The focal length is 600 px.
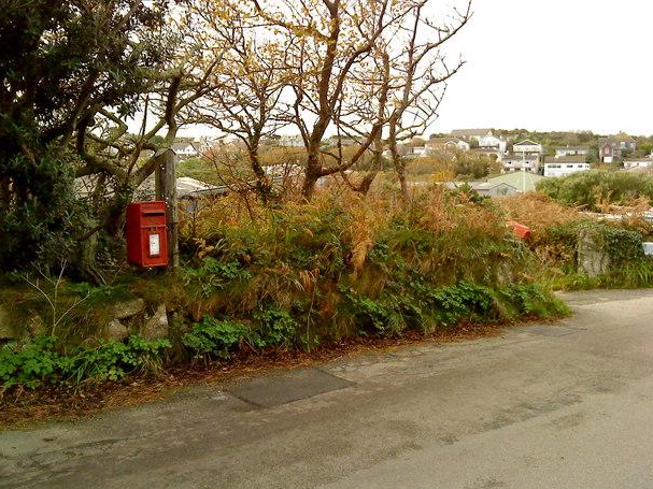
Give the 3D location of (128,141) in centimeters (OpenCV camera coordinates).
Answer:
(-282, -147, 845)

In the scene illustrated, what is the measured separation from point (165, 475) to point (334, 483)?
3.69ft

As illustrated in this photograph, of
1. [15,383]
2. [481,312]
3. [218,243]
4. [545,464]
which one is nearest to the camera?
[545,464]

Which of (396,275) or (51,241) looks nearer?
(51,241)

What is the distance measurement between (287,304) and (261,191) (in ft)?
8.31

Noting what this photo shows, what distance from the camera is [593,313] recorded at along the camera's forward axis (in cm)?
1056

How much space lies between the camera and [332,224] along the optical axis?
782cm

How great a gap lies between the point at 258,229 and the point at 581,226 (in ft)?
33.0

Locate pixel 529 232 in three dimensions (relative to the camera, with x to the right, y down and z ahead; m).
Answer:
(4.91, -0.29, 14.49)

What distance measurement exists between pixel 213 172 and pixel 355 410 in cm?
512

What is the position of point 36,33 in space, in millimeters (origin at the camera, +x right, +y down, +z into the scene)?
(-2580, -1873, 5263)

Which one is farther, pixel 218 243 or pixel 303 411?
pixel 218 243

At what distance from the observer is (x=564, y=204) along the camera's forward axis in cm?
2043

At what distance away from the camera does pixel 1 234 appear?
541cm

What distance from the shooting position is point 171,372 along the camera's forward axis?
19.8 feet

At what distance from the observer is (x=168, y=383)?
579cm

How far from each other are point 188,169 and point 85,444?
7.51m

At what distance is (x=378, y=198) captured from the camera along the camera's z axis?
987cm

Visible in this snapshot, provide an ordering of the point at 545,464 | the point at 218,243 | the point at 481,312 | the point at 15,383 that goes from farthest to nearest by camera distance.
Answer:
the point at 481,312 → the point at 218,243 → the point at 15,383 → the point at 545,464

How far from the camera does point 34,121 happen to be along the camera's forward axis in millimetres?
5508

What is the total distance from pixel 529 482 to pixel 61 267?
472 cm

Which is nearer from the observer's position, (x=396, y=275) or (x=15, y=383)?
(x=15, y=383)

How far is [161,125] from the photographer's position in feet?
26.5
